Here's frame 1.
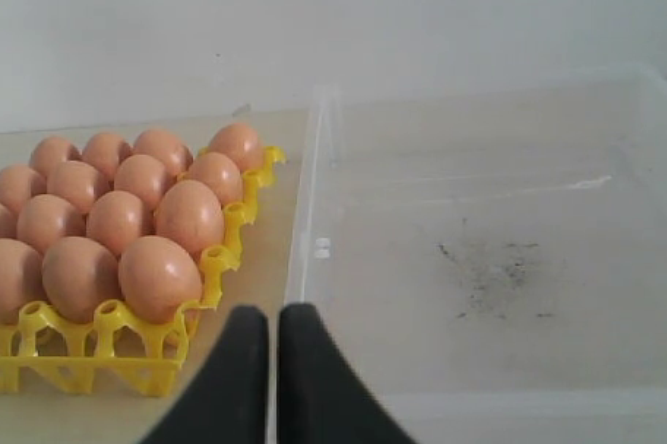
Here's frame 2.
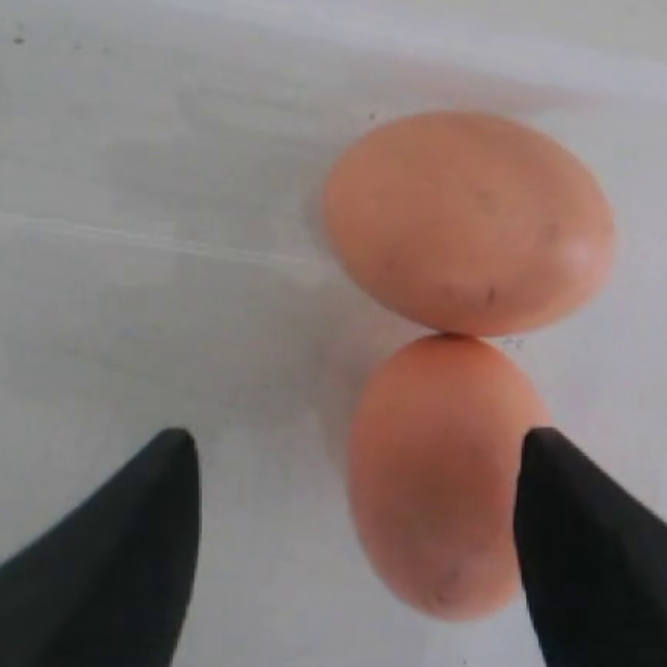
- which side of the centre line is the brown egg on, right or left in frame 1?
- left
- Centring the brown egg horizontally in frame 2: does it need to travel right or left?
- left
